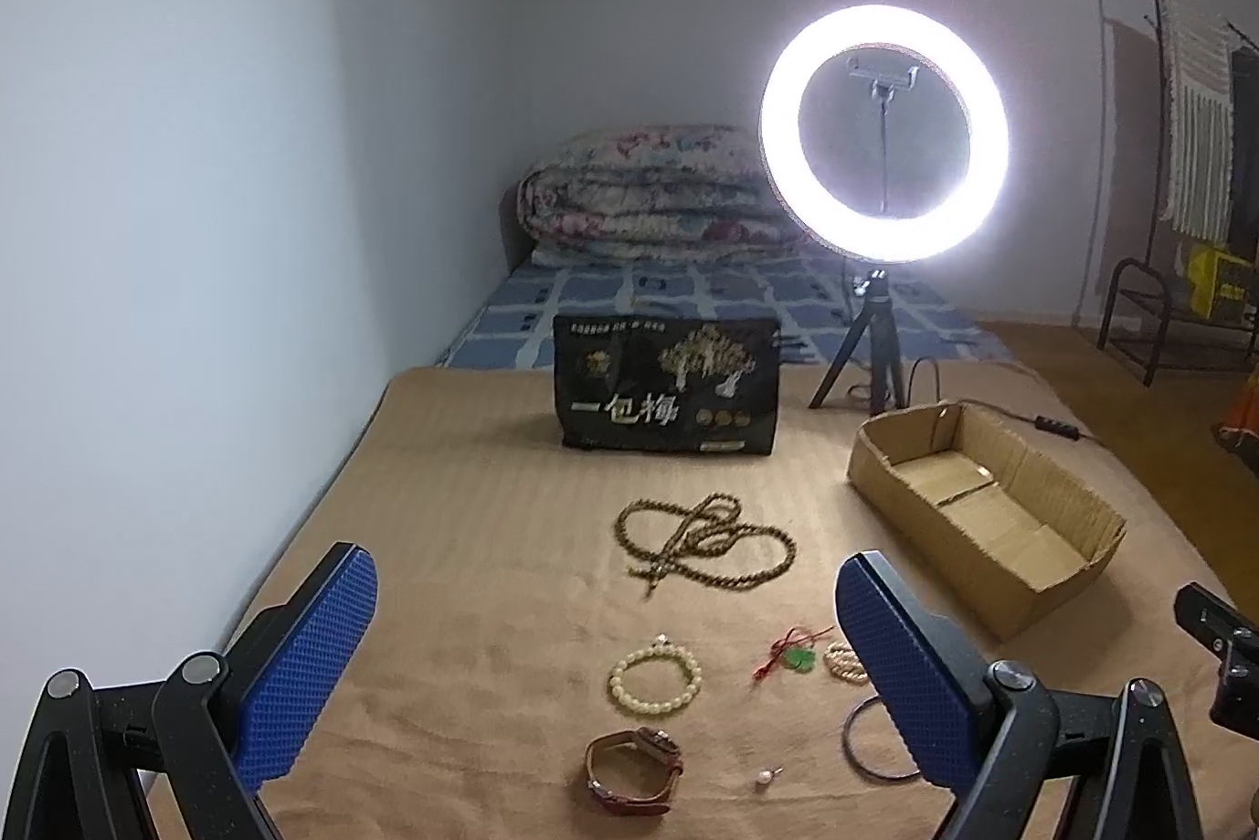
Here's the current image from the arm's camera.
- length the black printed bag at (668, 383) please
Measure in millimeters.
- approx. 237 mm
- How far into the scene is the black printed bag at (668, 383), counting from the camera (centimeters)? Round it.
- approx. 58 cm
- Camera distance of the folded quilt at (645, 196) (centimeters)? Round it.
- approx. 126 cm
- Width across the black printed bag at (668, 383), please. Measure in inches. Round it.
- approx. 6 in
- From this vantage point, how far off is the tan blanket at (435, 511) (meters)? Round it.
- approx. 0.53 m
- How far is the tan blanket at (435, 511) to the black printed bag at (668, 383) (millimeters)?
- approx. 271 mm
